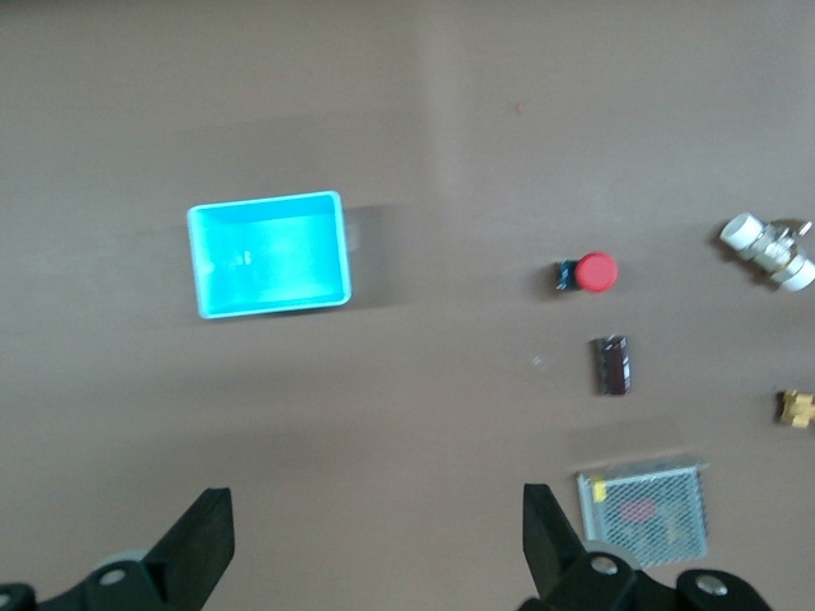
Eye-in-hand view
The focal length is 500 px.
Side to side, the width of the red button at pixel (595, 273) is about 3.9 cm.
